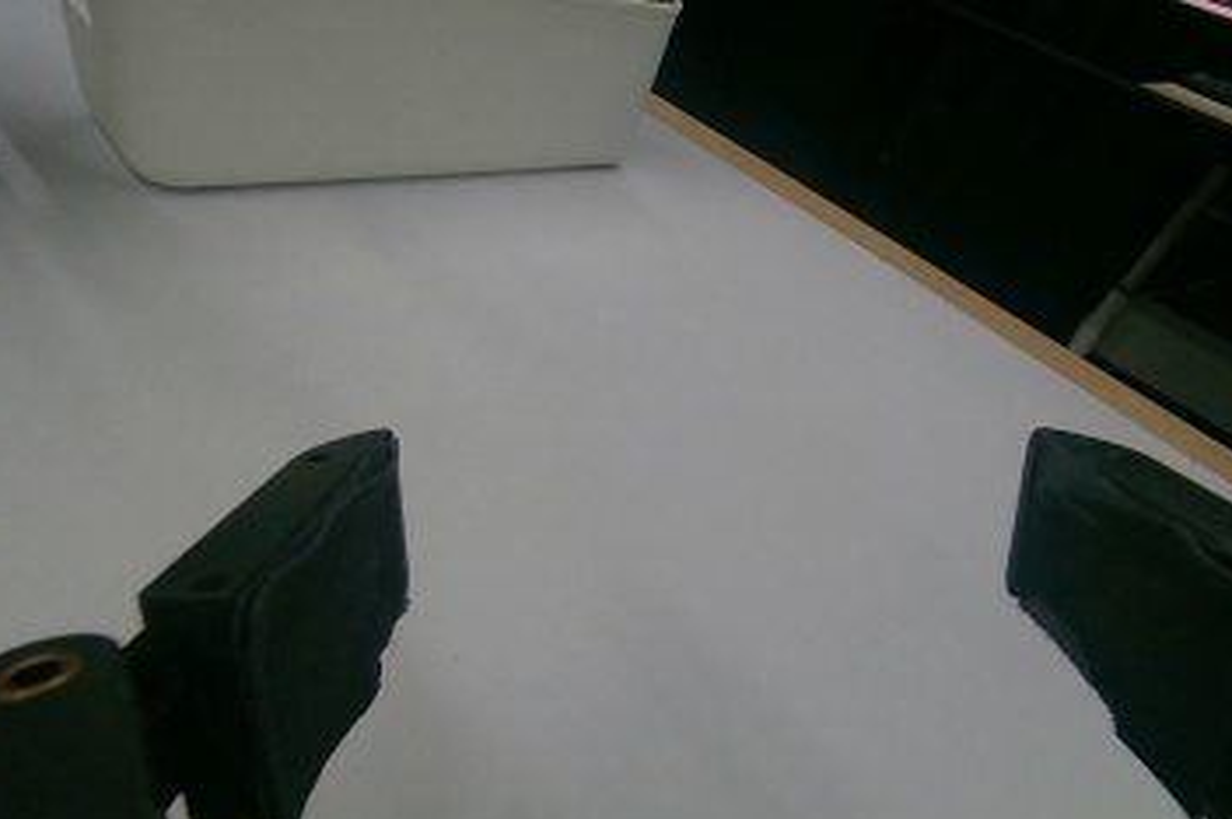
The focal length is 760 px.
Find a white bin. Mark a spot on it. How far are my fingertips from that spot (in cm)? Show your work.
Where the fingertips would meet: at (698, 464), depth ~ 11.2 cm
White bin: at (246, 92), depth ~ 29.8 cm
Ahead = object depth - fingertip depth = 29.8 - 11.2 = 18.6 cm
Right of the fingertips ~ -16.3 cm
Down from the fingertips ~ -13.5 cm
Total distance = sqrt(ahead**2 + right**2 + down**2) = sqrt(18.6**2 + (-16.3)**2 + (-13.5)**2) = 28.2 cm
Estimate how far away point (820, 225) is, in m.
0.491
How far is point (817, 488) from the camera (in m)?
0.282
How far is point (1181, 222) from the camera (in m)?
1.440
